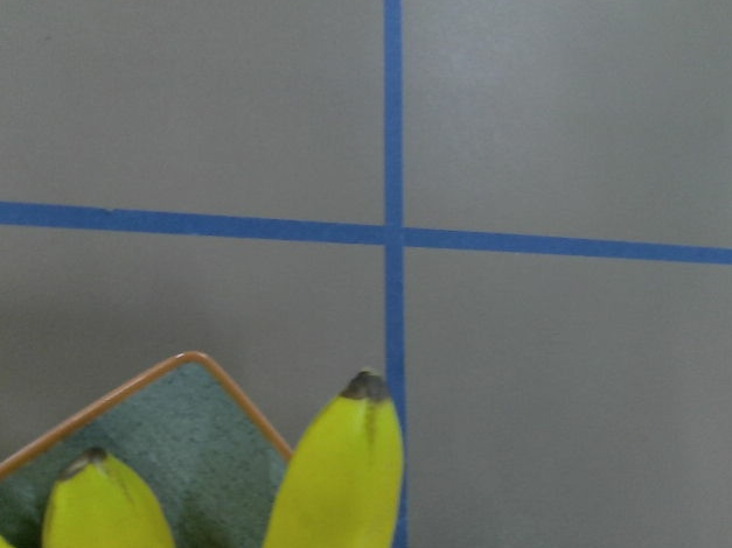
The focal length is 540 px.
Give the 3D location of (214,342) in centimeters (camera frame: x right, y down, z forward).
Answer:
(-6.9, 3.1, 24.5)

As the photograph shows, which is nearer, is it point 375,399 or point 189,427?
point 375,399

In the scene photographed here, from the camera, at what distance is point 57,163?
23.8 centimetres

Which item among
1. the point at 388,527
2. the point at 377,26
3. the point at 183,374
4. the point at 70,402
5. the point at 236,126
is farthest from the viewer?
the point at 377,26

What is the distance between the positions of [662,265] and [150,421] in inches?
11.50

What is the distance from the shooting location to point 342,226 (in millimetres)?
270

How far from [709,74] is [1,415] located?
0.443 m

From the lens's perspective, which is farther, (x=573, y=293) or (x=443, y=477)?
(x=573, y=293)

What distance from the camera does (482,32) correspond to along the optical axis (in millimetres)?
312

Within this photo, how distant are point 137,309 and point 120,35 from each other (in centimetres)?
13.0

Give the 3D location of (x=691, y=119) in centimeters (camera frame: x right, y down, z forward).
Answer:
(20.9, -9.9, 34.8)

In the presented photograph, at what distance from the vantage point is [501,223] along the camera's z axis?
29.6cm

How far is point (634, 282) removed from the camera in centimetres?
31.6

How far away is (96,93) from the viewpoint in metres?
0.247

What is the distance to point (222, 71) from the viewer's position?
0.869 ft

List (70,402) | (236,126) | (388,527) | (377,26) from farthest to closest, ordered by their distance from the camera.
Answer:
(377,26)
(236,126)
(70,402)
(388,527)

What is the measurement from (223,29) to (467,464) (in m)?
0.248

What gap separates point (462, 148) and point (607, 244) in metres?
0.102

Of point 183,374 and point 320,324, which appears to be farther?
point 320,324

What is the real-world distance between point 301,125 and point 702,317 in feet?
0.856

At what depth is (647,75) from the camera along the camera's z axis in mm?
343

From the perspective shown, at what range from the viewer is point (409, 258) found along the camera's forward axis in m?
0.278

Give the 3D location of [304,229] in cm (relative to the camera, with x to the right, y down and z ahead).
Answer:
(-3.0, -2.2, 26.5)
